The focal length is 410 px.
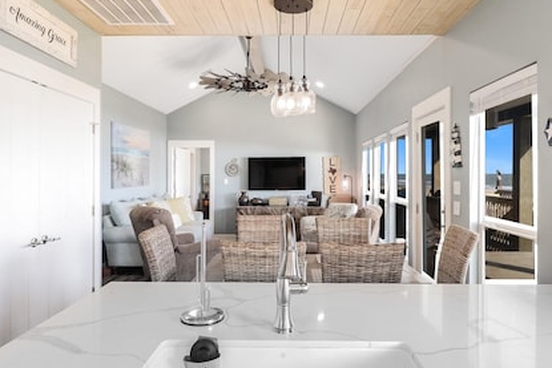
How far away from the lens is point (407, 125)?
4722mm

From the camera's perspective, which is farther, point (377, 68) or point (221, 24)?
point (377, 68)

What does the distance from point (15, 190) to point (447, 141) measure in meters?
3.05

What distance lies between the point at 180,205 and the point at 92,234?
392cm

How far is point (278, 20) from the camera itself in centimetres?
298

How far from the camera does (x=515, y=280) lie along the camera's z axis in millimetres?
2542

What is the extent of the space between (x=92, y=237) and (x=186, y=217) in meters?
4.04

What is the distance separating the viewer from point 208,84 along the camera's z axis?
17.6 ft

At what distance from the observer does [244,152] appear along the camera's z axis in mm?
8898

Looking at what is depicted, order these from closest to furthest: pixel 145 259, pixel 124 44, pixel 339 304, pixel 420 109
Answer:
1. pixel 339 304
2. pixel 145 259
3. pixel 420 109
4. pixel 124 44

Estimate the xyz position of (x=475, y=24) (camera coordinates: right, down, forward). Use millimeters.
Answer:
(1345, -1074, 2712)

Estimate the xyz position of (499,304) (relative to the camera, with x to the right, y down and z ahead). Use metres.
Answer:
(0.75, 0.40, 1.34)

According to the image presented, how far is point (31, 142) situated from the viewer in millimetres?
2467

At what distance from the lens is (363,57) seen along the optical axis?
17.2 feet

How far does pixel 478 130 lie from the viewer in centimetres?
287

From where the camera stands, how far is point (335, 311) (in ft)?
4.20

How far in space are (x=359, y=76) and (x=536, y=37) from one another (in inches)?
164

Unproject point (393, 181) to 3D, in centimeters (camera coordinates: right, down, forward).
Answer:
(176, -4, 605)

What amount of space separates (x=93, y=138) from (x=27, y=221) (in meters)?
0.99

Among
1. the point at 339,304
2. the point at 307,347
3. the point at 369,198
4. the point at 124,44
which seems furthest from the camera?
the point at 369,198

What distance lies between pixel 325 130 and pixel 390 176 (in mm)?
3011

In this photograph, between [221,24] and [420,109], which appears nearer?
[221,24]
